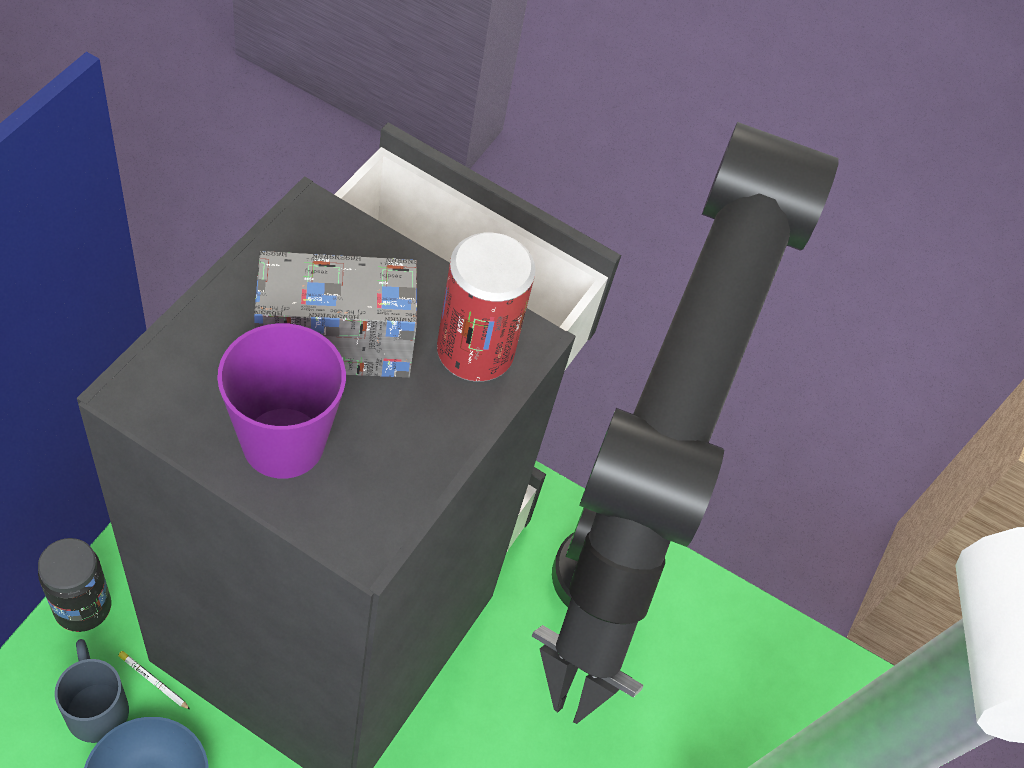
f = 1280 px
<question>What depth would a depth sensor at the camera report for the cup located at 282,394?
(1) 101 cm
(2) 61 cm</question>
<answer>(1)</answer>
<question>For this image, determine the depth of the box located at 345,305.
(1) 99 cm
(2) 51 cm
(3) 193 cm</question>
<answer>(1)</answer>
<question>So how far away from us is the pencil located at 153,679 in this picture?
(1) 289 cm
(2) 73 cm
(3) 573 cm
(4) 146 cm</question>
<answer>(4)</answer>
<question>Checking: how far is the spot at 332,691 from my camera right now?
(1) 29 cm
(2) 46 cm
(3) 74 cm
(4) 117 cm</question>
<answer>(4)</answer>
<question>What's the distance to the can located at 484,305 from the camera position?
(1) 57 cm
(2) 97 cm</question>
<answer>(2)</answer>
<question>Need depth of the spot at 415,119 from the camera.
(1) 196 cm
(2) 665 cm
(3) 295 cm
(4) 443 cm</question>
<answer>(3)</answer>
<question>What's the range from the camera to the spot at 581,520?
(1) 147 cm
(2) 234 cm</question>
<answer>(1)</answer>
